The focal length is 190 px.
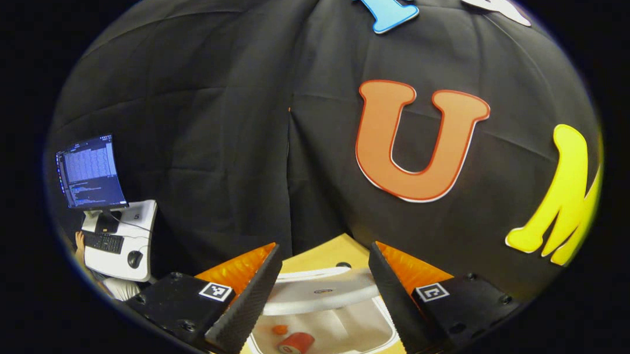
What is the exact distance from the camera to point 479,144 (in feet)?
0.724

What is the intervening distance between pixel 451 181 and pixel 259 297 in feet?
1.134

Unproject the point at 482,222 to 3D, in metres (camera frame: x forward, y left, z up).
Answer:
(0.225, -0.297, -0.099)

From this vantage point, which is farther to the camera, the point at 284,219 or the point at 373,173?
the point at 284,219

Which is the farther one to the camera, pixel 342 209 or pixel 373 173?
pixel 342 209

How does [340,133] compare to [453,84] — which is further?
[340,133]

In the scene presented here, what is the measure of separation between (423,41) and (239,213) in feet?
3.023

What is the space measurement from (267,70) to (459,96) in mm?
603

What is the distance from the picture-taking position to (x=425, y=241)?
0.327 metres

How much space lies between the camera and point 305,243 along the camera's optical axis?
0.786 meters

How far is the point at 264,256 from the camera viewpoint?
12.5cm

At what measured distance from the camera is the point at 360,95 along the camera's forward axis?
43.4 cm

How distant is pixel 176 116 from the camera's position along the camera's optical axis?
528 millimetres

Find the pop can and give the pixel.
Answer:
(295, 343)

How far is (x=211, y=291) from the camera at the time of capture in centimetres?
6.3

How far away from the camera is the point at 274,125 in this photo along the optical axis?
64.7 centimetres

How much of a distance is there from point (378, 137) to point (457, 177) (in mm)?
207

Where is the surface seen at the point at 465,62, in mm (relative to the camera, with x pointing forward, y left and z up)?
(199, -286, 253)
